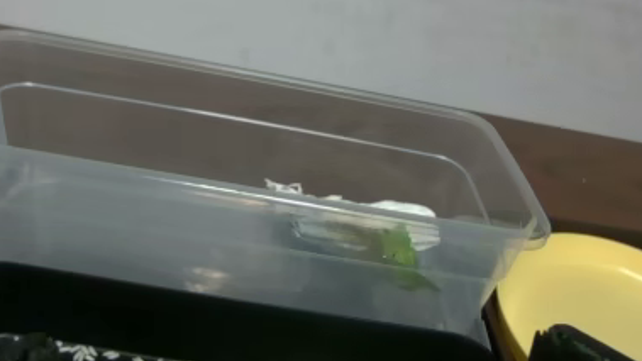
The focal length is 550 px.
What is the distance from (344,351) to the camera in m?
0.275

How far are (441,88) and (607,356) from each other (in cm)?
55.2

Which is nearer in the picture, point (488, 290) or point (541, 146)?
point (488, 290)

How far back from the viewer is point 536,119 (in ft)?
2.069

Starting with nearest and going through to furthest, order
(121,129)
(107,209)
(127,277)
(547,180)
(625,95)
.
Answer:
1. (107,209)
2. (127,277)
3. (121,129)
4. (547,180)
5. (625,95)

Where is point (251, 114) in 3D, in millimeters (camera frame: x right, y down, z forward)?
(-45, -43, 353)

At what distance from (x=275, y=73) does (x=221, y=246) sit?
1.222 ft

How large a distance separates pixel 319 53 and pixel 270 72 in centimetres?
5.8

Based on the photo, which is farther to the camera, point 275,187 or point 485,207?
point 275,187

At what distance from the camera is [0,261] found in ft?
0.815

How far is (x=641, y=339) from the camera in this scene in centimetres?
36.1

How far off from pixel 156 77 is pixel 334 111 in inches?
4.50

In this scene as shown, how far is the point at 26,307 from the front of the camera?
0.847 feet

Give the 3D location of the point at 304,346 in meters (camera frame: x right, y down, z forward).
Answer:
(-0.009, 0.082, 0.273)

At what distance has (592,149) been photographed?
605 mm

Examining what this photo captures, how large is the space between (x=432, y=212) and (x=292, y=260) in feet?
0.483

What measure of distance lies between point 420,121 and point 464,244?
0.395ft

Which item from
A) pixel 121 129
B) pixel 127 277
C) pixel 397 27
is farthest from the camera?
pixel 397 27

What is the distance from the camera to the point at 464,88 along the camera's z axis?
1.999ft

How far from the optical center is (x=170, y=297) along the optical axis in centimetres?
25.8

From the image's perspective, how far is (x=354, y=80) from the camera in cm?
60.3

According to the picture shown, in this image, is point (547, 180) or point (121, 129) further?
point (547, 180)

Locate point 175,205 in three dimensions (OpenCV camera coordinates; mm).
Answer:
(-65, 11, 242)
